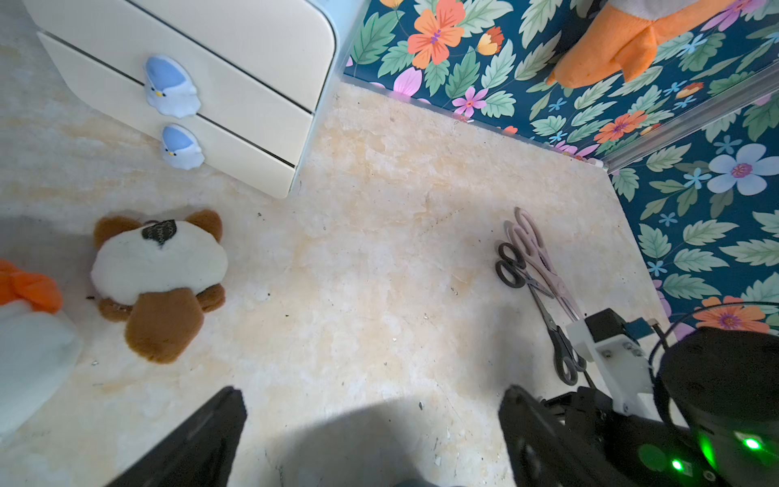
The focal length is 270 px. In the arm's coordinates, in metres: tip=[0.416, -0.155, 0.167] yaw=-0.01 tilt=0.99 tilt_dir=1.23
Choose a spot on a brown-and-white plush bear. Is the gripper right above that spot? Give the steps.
Brown-and-white plush bear: at (156, 277)
Going straight down, the gripper lands at: (294, 390)
Gap right in the image: about -0.102 m
Gap up in the image: about 0.062 m
Image right, in the arm's axes = (cos(yaw), sin(yaw)) = (cos(-0.01), sin(-0.01)) = (1.000, -0.010)
Image up, in the arm's axes = (-sin(yaw), cos(yaw)) = (0.010, 1.000)
Move = gap right * image right + gap up * image up = -0.102 * (1.000, -0.010) + 0.062 * (0.010, 1.000) = (-0.101, 0.063) m
Target = tip + move = (0.416, -0.155) + (-0.101, 0.063) = (0.315, -0.092) m
Length of the move = sqrt((-0.101)^2 + 0.063^2) = 0.119 m
Lined up (within 0.02 m)? 0.119 >= 0.02, so no
